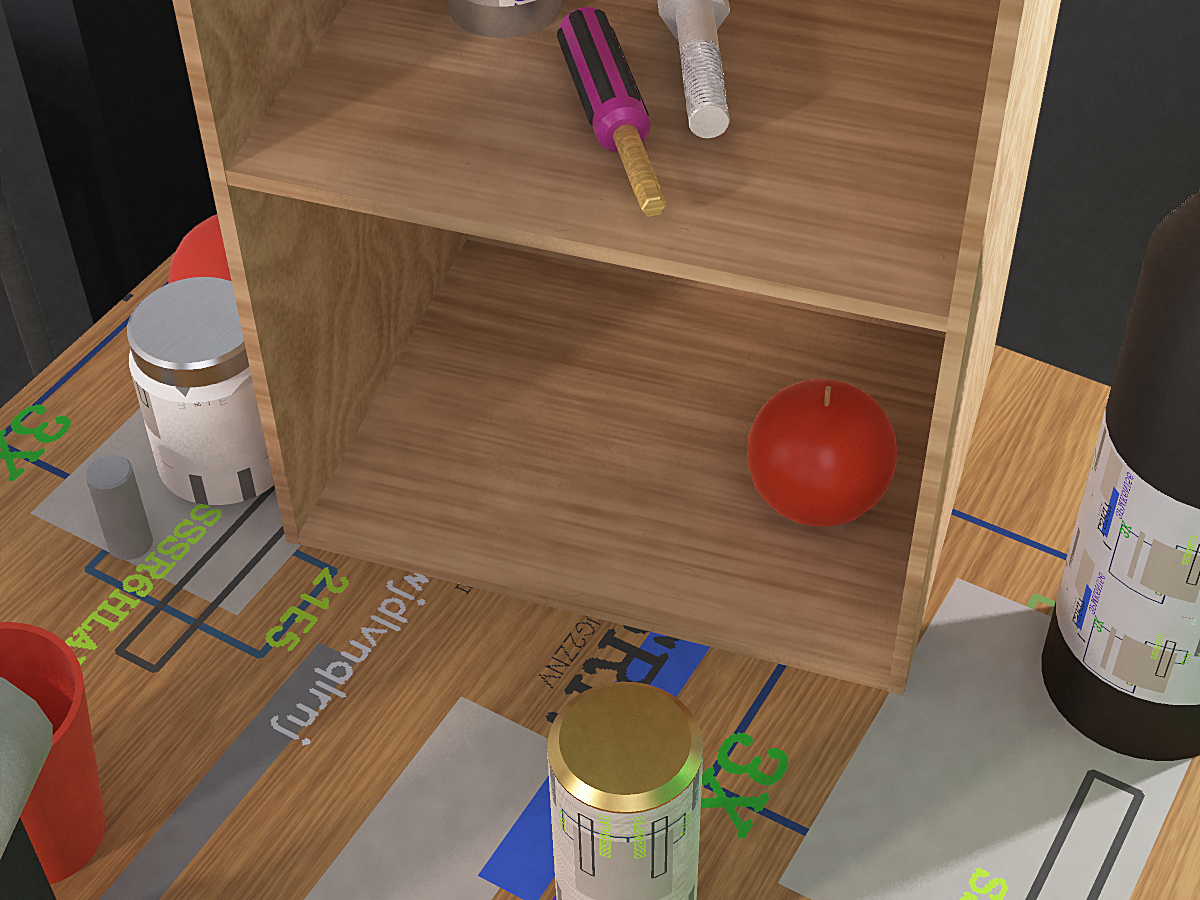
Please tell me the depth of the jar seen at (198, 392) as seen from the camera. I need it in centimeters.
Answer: 83.5
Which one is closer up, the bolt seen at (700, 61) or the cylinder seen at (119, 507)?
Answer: bolt
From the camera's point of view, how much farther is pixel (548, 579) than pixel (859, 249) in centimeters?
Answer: 17.1
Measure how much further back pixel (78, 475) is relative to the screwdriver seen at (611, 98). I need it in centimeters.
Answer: 20.0
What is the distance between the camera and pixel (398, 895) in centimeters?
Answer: 75.0
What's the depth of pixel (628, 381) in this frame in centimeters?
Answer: 93.6
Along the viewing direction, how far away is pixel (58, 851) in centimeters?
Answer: 73.9
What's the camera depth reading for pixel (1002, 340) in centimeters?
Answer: 222.4
